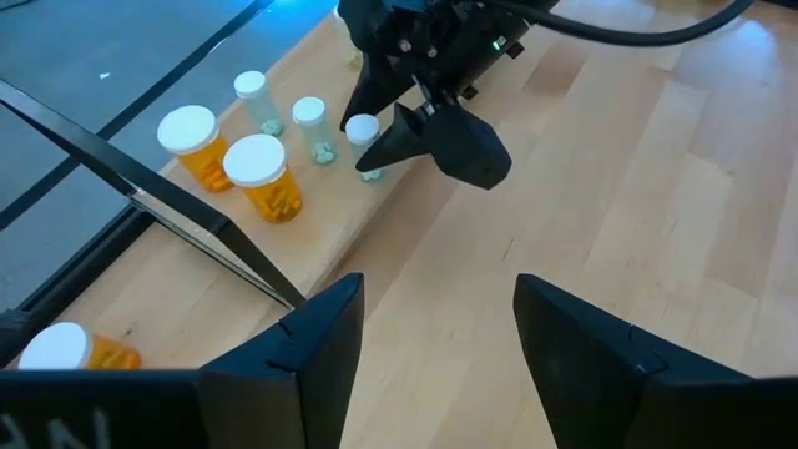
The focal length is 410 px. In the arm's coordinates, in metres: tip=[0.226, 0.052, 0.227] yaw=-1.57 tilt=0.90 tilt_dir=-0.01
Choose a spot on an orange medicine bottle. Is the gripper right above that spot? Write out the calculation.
Orange medicine bottle: pixel (65, 348)
Spot straight below the gripper: (414, 412)
Offset right in the picture ~ -0.246 m
Offset up in the picture ~ 0.033 m
Picture right, in the arm's axes = (cos(yaw), sin(yaw)) = (cos(-1.57), sin(-1.57)) = (0.001, -1.000)
Picture up, in the arm's axes = (-sin(yaw), cos(yaw)) = (1.000, 0.001)
Move = offset right * picture right + offset up * picture up = -0.246 * (0.001, -1.000) + 0.033 * (1.000, 0.001) = (0.033, 0.246) m
New position = tip + move = (0.226, 0.052) + (0.033, 0.246) = (0.259, 0.298) m
Length of the move = sqrt(0.033**2 + 0.246**2) = 0.248 m
Lined up (within 0.02 m)? 0.248 >= 0.02, so no
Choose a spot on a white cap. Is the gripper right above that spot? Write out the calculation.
White cap: pixel (190, 126)
Spot straight below the gripper: (414, 412)
Offset right in the picture ~ -0.177 m
Offset up in the picture ~ 0.192 m
Picture right, in the arm's axes = (cos(yaw), sin(yaw)) = (cos(-1.57), sin(-1.57)) = (0.001, -1.000)
Picture up, in the arm's axes = (-sin(yaw), cos(yaw)) = (1.000, 0.001)
Move = offset right * picture right + offset up * picture up = -0.177 * (0.001, -1.000) + 0.192 * (1.000, 0.001) = (0.192, 0.177) m
New position = tip + move = (0.226, 0.052) + (0.192, 0.177) = (0.418, 0.229) m
Length of the move = sqrt(0.192**2 + 0.177**2) = 0.261 m
Lined up (within 0.02 m)? 0.261 >= 0.02, so no
